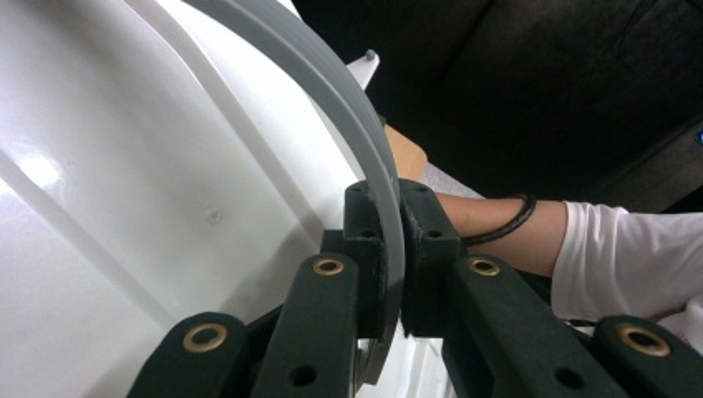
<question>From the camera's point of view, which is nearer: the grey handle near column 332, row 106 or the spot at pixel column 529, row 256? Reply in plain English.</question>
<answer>Of the grey handle near column 332, row 106 and the spot at pixel column 529, row 256, nearest the camera position is the grey handle near column 332, row 106.</answer>
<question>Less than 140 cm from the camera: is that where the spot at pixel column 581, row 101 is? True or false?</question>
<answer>True</answer>
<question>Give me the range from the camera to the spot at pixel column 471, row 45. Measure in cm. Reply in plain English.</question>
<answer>Along the camera's viewing axis, the spot at pixel column 471, row 45 is 102.4 cm out.</answer>
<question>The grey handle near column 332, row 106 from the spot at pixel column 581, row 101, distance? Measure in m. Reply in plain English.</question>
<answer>Measured in 3D, the distance from the grey handle near column 332, row 106 to the spot at pixel column 581, row 101 is 1.221 m.</answer>
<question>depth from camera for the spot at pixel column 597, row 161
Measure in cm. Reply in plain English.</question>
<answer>Relative to the camera, the spot at pixel column 597, row 161 sits at a depth of 115.0 cm.</answer>
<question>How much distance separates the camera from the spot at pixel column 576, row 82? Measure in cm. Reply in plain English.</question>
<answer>From the lens, the spot at pixel column 576, row 82 is about 102.0 cm away.</answer>
